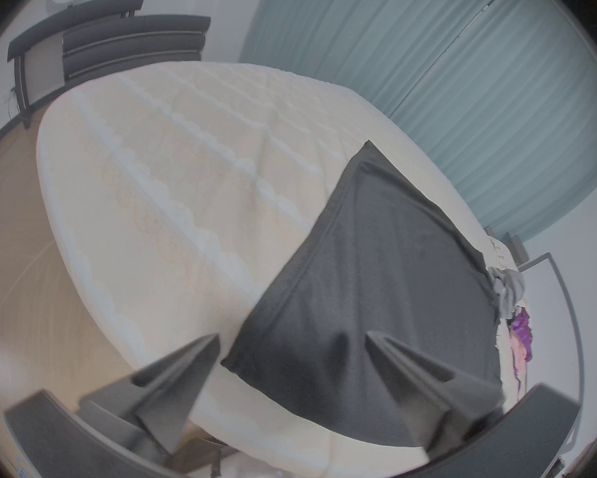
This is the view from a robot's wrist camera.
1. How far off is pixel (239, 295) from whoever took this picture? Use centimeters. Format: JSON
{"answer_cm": 10.6}
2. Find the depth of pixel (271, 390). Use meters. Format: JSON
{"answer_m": 0.079}
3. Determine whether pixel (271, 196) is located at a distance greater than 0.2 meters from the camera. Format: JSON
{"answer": false}
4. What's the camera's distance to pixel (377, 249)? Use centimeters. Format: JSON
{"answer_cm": 18.1}
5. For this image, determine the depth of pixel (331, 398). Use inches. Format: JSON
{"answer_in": 3.4}
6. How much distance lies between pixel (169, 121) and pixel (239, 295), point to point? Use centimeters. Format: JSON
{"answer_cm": 19.9}
